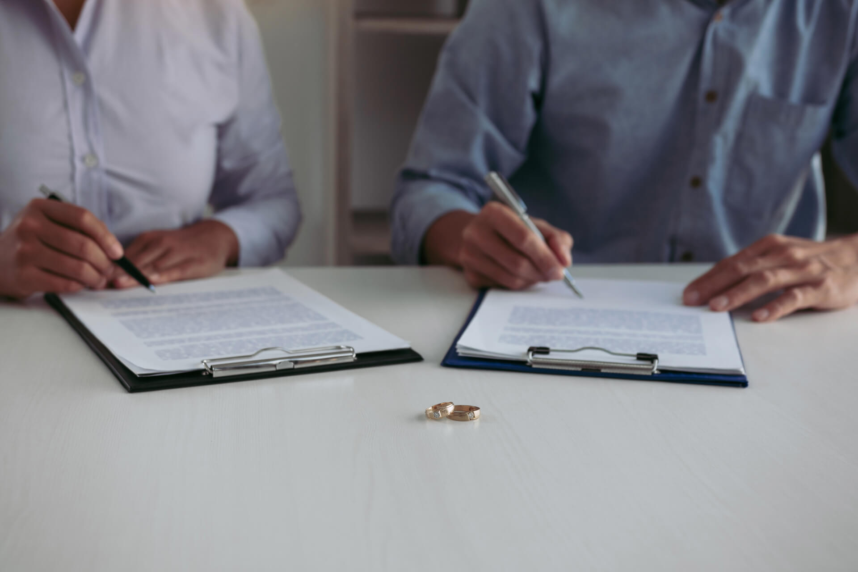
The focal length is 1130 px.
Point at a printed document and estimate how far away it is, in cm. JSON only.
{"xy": [220, 321], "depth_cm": 92.0}
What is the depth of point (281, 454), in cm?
69.7
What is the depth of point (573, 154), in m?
1.41
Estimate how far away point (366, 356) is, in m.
0.85
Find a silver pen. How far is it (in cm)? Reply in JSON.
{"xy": [523, 214], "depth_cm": 104.5}
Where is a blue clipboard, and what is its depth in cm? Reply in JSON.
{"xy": [523, 367], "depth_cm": 83.6}
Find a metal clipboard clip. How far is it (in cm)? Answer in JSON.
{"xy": [278, 361], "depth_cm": 81.4}
